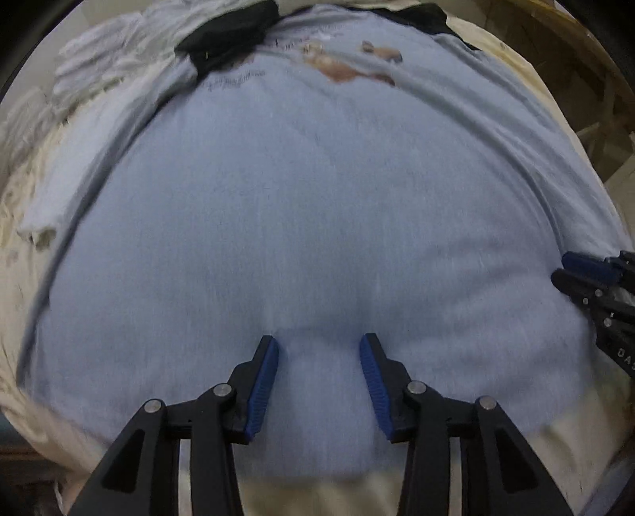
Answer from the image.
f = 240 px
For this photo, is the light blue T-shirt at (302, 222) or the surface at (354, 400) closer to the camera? surface at (354, 400)
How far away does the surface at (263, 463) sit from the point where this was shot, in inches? 4.1
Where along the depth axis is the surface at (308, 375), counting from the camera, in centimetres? 12.4
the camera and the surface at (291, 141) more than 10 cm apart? Yes.
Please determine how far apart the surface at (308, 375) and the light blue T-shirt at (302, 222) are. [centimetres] 9.0
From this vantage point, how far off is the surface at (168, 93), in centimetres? 22.2
